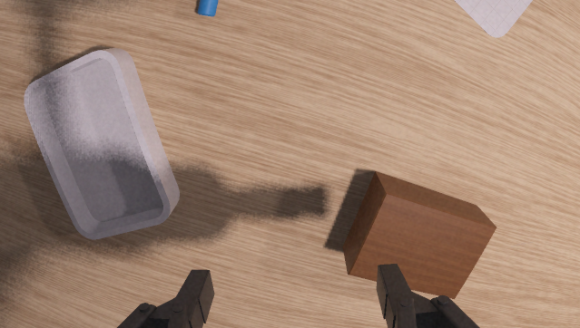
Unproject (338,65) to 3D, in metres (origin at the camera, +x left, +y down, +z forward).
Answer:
(-0.027, -0.056, 0.213)

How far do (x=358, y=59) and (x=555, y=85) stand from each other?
135 mm

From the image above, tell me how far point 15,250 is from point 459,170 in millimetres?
350

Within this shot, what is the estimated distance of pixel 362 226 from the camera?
22.4 centimetres

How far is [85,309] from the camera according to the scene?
281 mm

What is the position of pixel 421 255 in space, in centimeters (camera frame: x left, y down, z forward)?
(-7.8, 5.4, 21.4)

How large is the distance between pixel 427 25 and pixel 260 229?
16.4 cm

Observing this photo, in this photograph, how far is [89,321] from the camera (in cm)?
28.6

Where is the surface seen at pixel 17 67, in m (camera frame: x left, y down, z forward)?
(0.188, -0.068, 0.215)

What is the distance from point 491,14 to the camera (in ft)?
0.647

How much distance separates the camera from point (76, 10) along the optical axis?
0.668ft

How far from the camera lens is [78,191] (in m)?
0.239

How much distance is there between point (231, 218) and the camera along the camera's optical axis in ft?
0.810

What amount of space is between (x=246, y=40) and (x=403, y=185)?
0.409ft

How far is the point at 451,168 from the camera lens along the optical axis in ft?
0.757

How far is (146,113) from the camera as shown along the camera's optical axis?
219 mm
